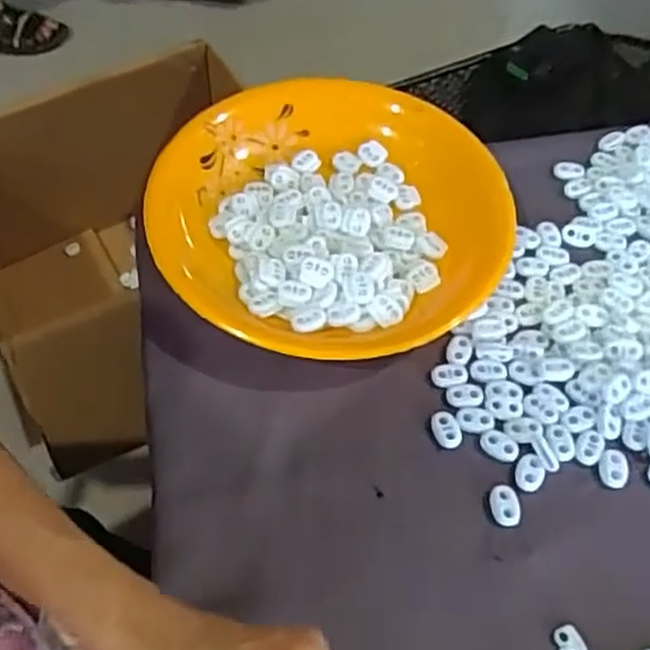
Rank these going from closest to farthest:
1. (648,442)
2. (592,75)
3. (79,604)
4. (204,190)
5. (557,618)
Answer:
(79,604), (557,618), (648,442), (204,190), (592,75)

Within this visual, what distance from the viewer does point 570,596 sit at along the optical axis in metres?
0.408

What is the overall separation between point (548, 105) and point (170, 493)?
2.260 feet

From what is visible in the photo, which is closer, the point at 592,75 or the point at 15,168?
the point at 592,75

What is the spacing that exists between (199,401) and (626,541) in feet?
0.844

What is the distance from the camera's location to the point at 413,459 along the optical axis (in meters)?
0.444

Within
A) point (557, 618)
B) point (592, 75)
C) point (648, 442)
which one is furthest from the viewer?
point (592, 75)

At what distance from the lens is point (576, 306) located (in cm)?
49.8

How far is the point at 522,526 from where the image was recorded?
0.424 m

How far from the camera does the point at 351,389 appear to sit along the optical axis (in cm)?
47.1

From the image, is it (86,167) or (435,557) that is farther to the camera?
(86,167)

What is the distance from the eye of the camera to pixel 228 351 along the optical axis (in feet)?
1.617

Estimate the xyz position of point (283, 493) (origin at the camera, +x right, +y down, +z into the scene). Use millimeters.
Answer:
(-25, 97, 427)

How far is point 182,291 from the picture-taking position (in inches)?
17.96

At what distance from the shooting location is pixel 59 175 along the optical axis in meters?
1.116

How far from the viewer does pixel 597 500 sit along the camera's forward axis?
439mm

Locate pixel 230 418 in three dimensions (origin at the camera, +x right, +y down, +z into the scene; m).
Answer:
(-0.059, 0.058, 0.453)

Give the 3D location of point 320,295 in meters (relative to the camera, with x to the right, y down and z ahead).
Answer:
(-0.004, -0.019, 0.469)

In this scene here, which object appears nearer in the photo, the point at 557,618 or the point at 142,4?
the point at 557,618

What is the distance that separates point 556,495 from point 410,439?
8.7 centimetres

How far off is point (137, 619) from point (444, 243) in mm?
318

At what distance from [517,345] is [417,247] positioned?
9.4 centimetres

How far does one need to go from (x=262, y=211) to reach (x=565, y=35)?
0.594m
